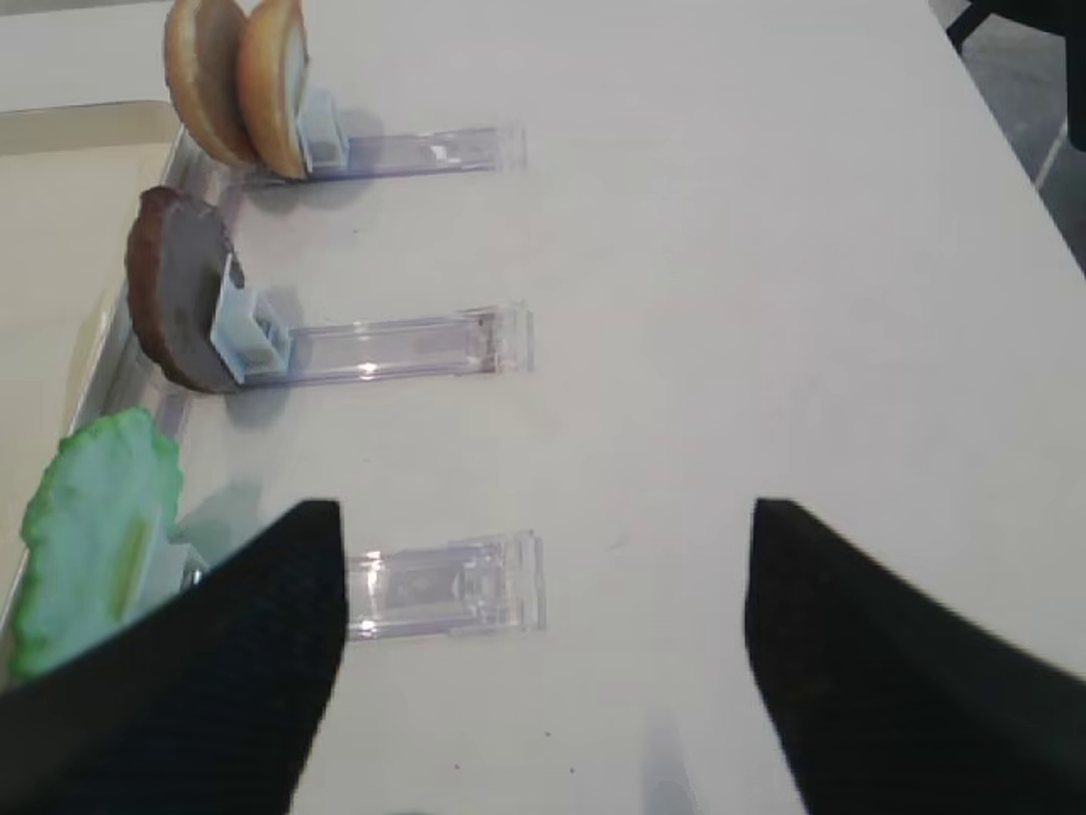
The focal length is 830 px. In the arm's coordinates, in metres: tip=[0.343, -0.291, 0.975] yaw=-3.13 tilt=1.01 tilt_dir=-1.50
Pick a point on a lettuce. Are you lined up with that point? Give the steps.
Lettuce: at (94, 528)
Going straight down, the gripper lands at: (593, 801)
Offset right in the image ≈ -0.162 m
Offset up in the image ≈ 0.074 m
Image right, in the arm's axes = (cos(yaw), sin(yaw)) = (cos(-3.13), sin(-3.13)) = (-1.000, -0.012)
Image up, in the arm's axes = (-sin(yaw), cos(yaw)) = (0.012, -1.000)
Move = offset right × image right + offset up × image up = -0.162 × (-1.000, -0.012) + 0.074 × (0.012, -1.000) = (0.163, -0.072) m
Target = tip + move = (0.343, -0.291) + (0.163, -0.072) = (0.506, -0.363) m
Length of the move = √(0.163² + (-0.072)²) = 0.178 m
Lined up (within 0.02 m)? 0.178 ≥ 0.02, so no
